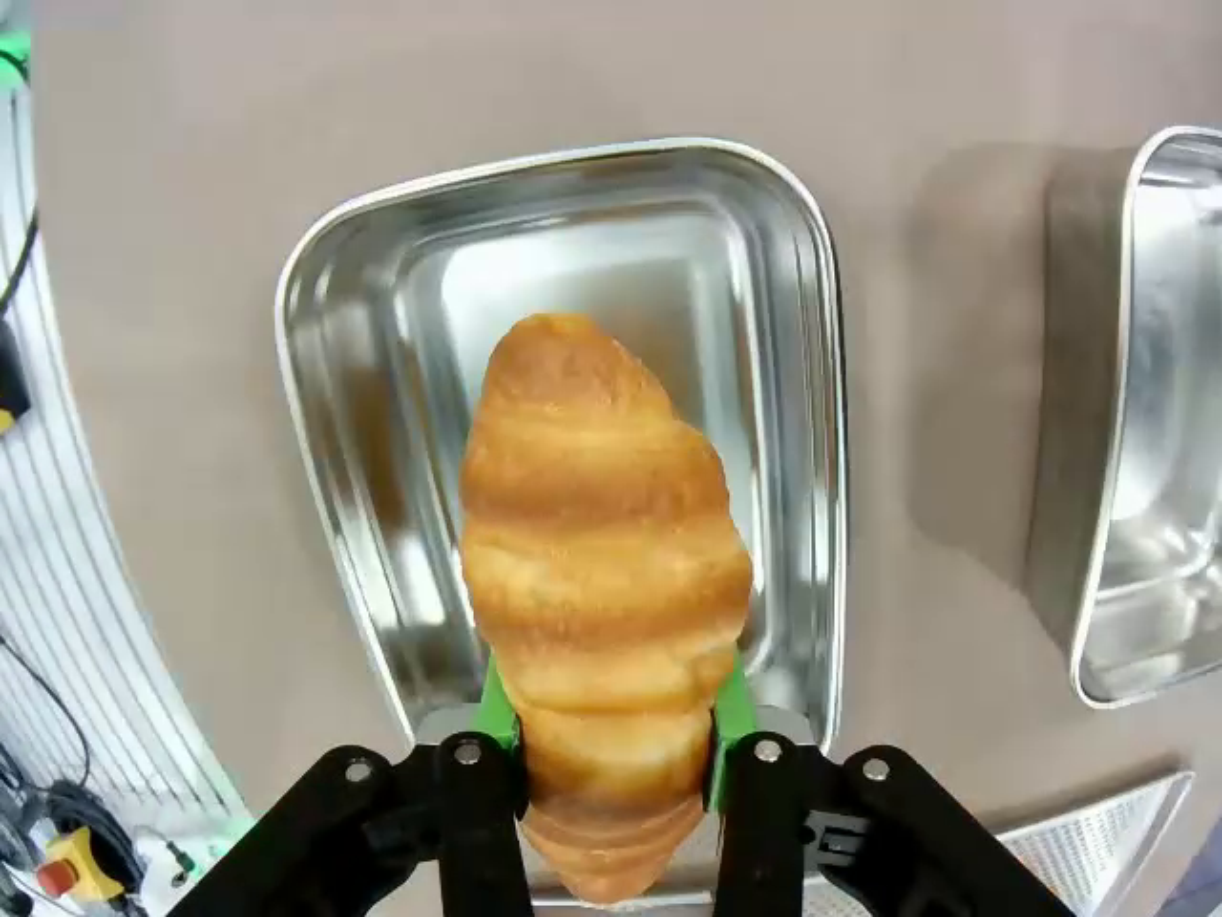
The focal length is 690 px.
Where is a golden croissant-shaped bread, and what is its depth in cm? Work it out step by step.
Location: (604, 558)
Edge pixels: (481, 630), (748, 567)
Size in pixels = sqrt((748 - 481)**2 + (630 - 567)**2) = 274 px
Physical size ~ 4.4 cm
Distance = focal length * physical size / size in pixels = 690 * 4.4 / 274 = 11.1 cm
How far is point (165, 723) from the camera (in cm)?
46.5
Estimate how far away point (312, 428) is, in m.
0.156
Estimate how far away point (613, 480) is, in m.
0.102
